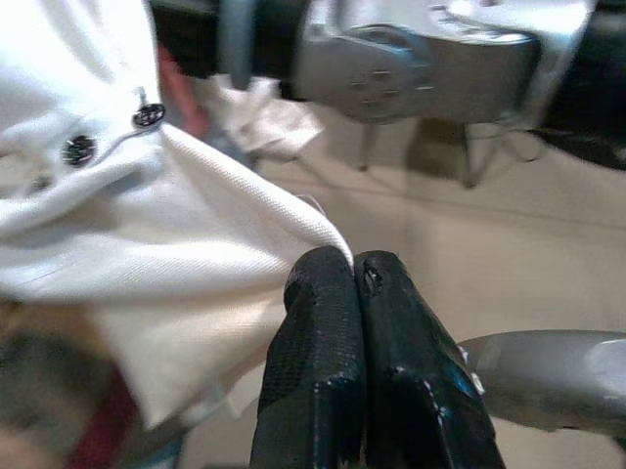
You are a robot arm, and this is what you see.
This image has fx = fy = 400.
So how far away from us is the spot at pixel (118, 319) in this picture, in cm?

~12.0 cm

So how far away from us is the spot at pixel (103, 127) in this picture, in cm?

~11.5 cm

So how far away from us is the spot at pixel (77, 239) in this picture, in cm?

~11.8 cm

So how far away from us is the spot at pixel (292, 24) in this picture, in cm?

~15.8 cm

So how far away from us is the spot at pixel (193, 309) in this picture, in cm?

~11.2 cm

So how far away from us is the spot at pixel (192, 287) in this picture, in cm?

~10.7 cm

